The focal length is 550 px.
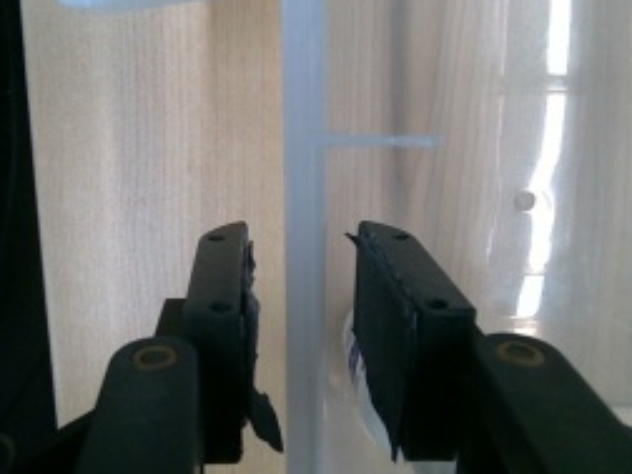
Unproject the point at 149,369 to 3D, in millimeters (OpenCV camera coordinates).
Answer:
(-21, 17, 66)

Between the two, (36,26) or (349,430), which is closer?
(36,26)

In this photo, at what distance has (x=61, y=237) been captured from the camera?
173 mm

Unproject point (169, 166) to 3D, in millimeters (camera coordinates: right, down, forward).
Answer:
(-47, -23, 171)

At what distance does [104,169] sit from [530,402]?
148 millimetres

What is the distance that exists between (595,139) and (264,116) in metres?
0.10

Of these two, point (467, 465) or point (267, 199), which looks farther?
point (267, 199)

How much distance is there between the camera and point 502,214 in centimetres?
18.1

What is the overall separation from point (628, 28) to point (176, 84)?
0.14 metres

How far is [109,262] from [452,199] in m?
0.11

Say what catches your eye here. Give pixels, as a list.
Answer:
- clear wall [304, 116]

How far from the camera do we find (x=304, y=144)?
0.17 metres

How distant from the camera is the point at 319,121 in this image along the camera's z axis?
0.562 feet

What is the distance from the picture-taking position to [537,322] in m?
0.19

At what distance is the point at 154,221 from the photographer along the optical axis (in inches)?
6.86

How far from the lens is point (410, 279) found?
0.264 ft

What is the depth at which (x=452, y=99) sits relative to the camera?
17.3 centimetres

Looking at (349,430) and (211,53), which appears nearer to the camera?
(211,53)
